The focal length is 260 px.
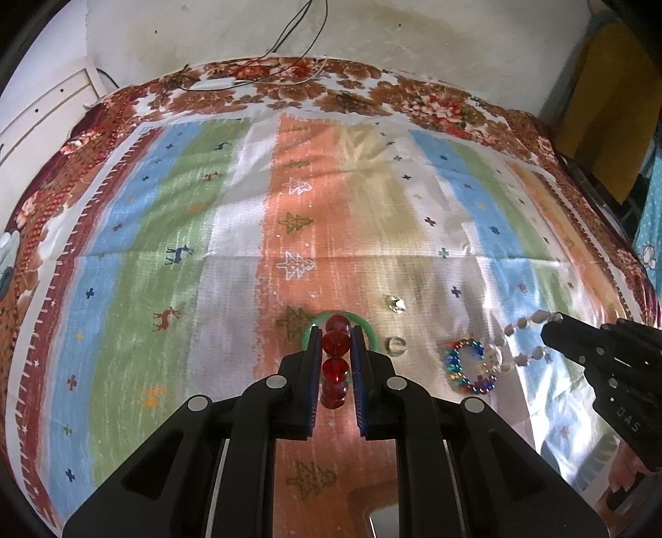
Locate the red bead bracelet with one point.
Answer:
(334, 359)

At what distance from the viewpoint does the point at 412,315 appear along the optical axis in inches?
10.48

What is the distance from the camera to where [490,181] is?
48.7 cm

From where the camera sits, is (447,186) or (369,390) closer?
(369,390)

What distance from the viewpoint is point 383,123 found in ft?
1.767

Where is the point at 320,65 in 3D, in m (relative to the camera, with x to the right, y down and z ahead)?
(-0.052, -0.695, 0.642)

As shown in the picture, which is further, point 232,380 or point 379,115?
point 379,115

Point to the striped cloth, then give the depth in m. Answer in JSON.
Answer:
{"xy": [232, 232], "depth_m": 0.291}

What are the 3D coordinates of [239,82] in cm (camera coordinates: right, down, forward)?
(-29.2, -58.2, 57.5)

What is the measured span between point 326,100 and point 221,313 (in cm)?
61.5

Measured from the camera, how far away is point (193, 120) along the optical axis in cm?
45.6

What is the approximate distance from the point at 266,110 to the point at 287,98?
10.5 cm

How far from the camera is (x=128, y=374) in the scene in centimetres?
17.2

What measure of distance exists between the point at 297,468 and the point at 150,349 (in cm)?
17.6

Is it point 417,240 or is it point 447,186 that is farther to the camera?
point 447,186

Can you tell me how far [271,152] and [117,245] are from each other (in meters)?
0.293

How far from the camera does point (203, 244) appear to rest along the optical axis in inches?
10.78

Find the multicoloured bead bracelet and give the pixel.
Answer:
[472, 366]

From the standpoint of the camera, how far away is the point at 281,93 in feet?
1.861

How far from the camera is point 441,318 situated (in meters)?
0.268
